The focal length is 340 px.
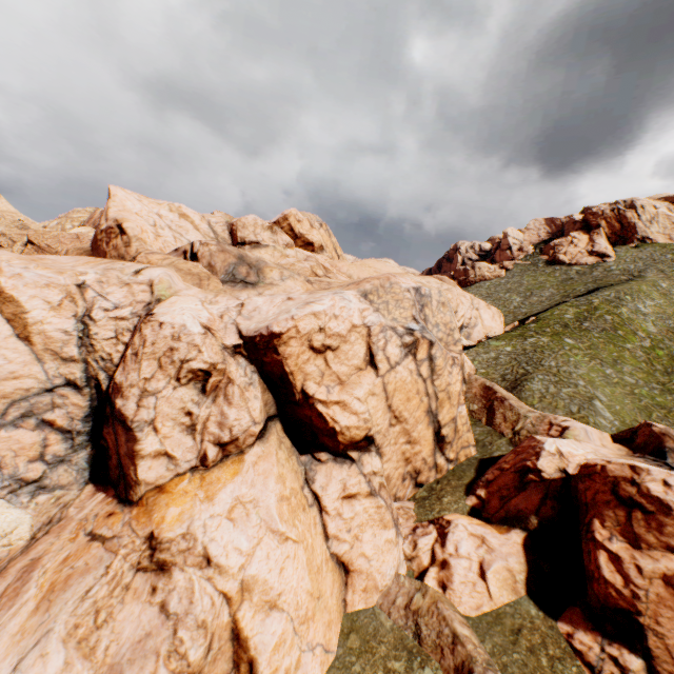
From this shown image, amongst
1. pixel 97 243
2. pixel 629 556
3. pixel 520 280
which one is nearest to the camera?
pixel 629 556

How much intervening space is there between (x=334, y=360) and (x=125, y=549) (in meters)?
13.3

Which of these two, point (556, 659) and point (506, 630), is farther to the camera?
point (506, 630)

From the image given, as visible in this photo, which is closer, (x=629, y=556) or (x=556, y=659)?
(x=556, y=659)

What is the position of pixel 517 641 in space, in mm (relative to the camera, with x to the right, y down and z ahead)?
(8001, 13507, 14930)

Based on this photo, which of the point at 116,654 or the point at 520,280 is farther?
the point at 520,280

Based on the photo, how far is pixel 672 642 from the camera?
13078 mm

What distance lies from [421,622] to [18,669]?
50.3 ft

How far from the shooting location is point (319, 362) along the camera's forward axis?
2023 centimetres

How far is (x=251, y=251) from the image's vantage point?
33188mm

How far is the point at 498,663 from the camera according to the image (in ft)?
46.4

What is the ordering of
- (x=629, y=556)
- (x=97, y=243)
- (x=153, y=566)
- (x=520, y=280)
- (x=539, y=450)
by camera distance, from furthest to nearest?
(x=520, y=280) → (x=97, y=243) → (x=539, y=450) → (x=629, y=556) → (x=153, y=566)

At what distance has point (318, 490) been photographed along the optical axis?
19.7m

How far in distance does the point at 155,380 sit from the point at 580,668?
2330 cm

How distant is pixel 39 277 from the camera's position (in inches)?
807

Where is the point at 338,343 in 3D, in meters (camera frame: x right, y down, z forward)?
(0.10, 0.42, 20.75)

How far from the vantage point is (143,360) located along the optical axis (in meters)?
19.0

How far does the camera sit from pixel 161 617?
1253 centimetres

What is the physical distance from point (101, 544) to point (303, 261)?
1091 inches

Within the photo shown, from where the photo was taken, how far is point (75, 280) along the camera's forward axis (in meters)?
21.8

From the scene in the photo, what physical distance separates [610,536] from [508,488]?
6.30m

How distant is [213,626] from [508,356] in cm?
3844

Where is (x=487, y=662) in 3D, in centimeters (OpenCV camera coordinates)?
(609, 1322, 1367)
